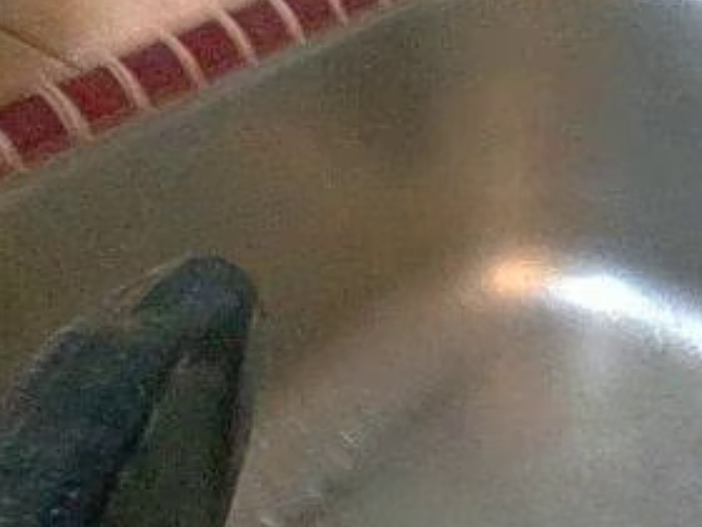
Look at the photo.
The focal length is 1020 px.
front-most of pixel (307, 48), pixel (557, 309): Pixel (307, 48)
pixel (334, 141) depth value: 330 mm
pixel (119, 131) z distance from camera: 270 mm
distance camera to pixel (535, 327): 393 mm
pixel (8, 23) vs pixel (475, 362) nearer: Pixel (8, 23)
direct distance pixel (475, 362)–pixel (535, 327): 29 mm
